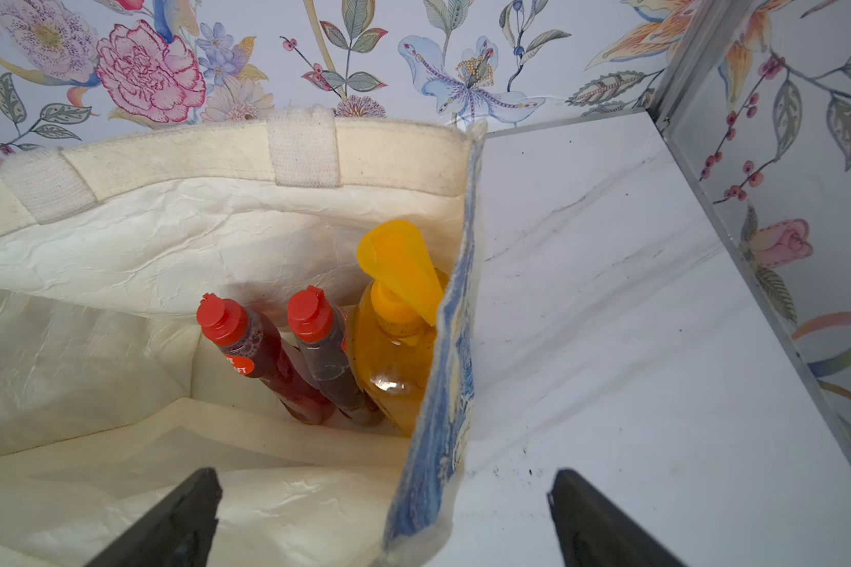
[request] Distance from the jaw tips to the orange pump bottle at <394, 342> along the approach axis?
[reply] approx. 115 mm
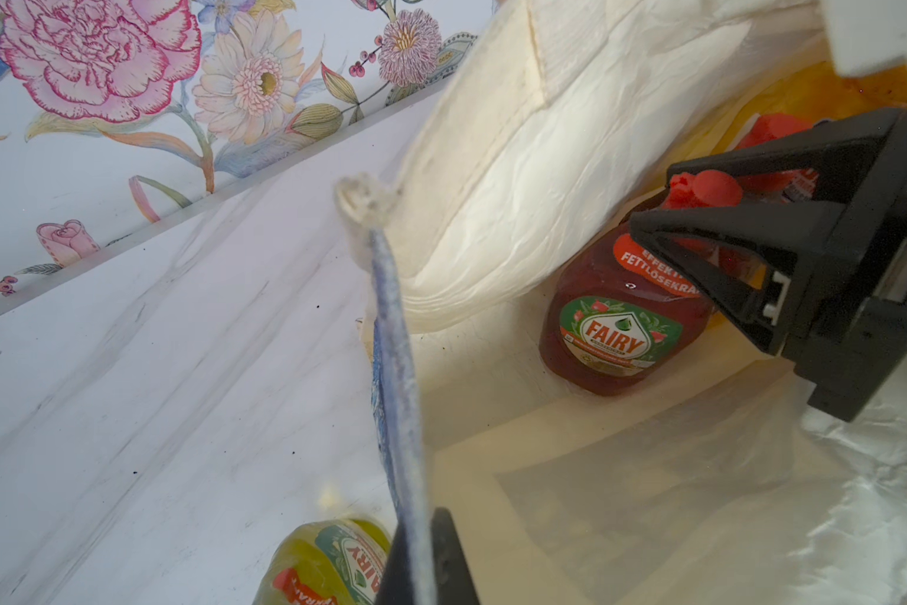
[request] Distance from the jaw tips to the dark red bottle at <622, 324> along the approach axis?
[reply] approx. 143 mm
